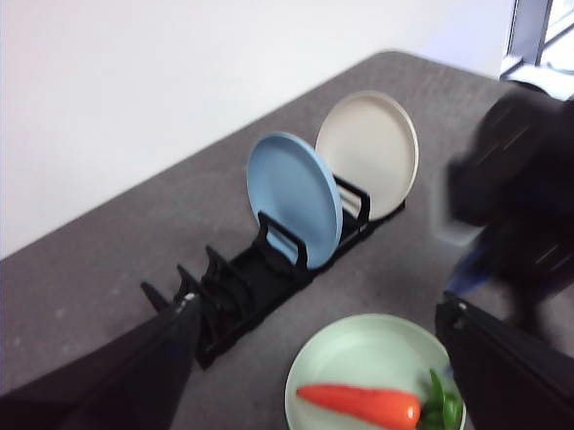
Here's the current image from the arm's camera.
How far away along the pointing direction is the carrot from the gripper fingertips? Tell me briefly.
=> Close to 25.5cm.
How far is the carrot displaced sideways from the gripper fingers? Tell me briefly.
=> About 7.3cm to the right, I think.
